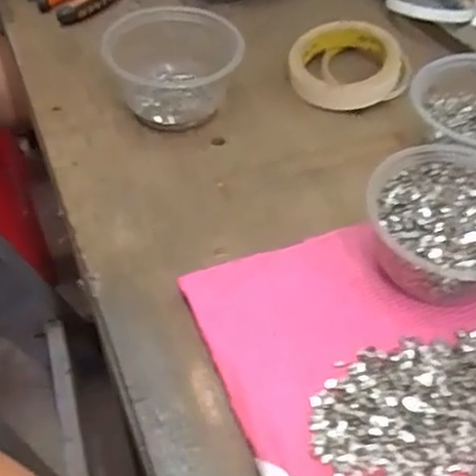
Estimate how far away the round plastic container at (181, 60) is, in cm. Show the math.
Endpoints: (100, 53), (244, 53)
Physical span ~ 12.5 cm
Span in the image = 244 - 100 = 144 px
Focal length ~ 700 px
Depth = focal length * physical span / span in the image = 700 * 12.5 / 144 = 60.8 cm
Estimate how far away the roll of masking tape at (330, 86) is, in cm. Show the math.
Endpoints: (287, 67), (409, 68)
Physical span ~ 11.2 cm
Span in the image = sqrt((409 - 287)**2 + (68 - 67)**2) = 122 px
Depth = focal length * physical span / span in the image = 700 * 11.2 / 122 = 64.3 cm
